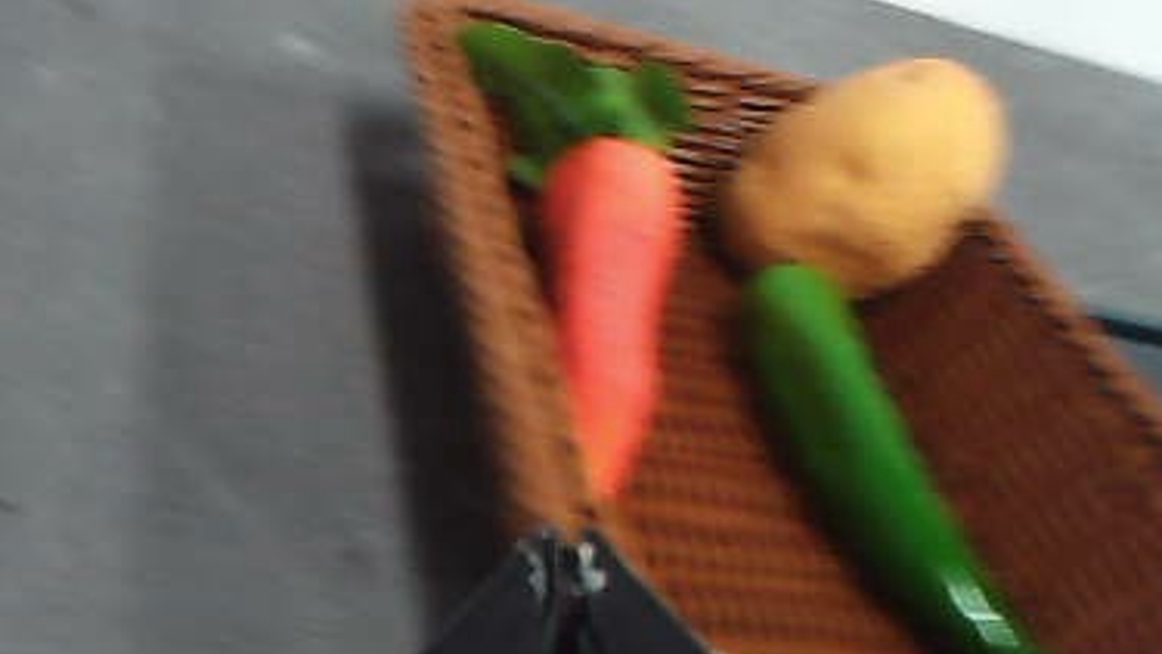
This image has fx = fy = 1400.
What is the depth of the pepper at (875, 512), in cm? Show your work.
Physical span ≈ 2.6 cm
Edge pixels: (840, 534), (930, 480)
Span in pixels = √((930 − 840)² + (534 − 480)²) = 105 px
Distance from the camera = focal length × physical span ÷ span in pixels = 1400 × 2.6 ÷ 105 = 34.7 cm
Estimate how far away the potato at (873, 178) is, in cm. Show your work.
Physical span ≈ 6.4 cm
Edge pixels: (787, 108), (951, 241)
Span in pixels = √((951 − 787)² + (241 − 108)²) = 211 px
Distance from the camera = focal length × physical span ÷ span in pixels = 1400 × 6.4 ÷ 211 = 42.5 cm
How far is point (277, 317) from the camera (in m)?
0.369
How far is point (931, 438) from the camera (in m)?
0.407
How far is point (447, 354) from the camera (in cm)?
38.1
